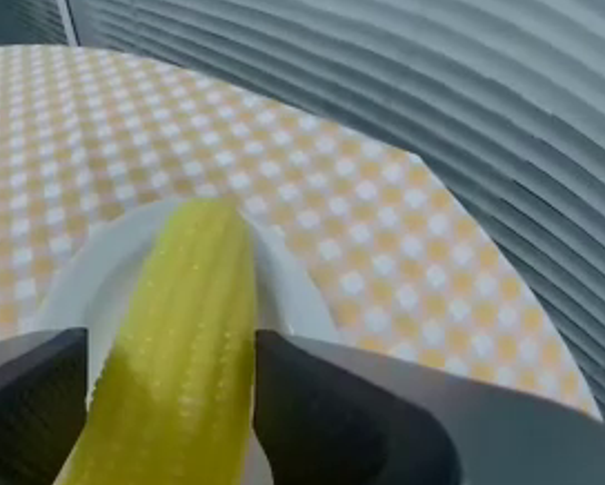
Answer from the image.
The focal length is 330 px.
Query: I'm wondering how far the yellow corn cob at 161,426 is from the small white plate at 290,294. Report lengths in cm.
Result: 7 cm
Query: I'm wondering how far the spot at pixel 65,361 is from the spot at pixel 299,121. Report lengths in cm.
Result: 19 cm
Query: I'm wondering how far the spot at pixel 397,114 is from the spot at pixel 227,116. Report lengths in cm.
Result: 16 cm
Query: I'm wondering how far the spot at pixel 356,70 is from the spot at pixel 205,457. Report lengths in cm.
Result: 29 cm
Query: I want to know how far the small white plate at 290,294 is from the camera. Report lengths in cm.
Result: About 14 cm from the camera.
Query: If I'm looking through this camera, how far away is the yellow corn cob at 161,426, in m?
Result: About 0.08 m.
